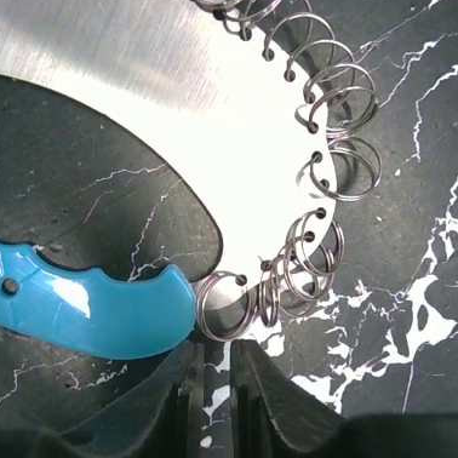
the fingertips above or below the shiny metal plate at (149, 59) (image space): below
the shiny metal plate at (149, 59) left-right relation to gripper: left
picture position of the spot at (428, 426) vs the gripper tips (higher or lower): lower
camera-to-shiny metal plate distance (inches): 5.8
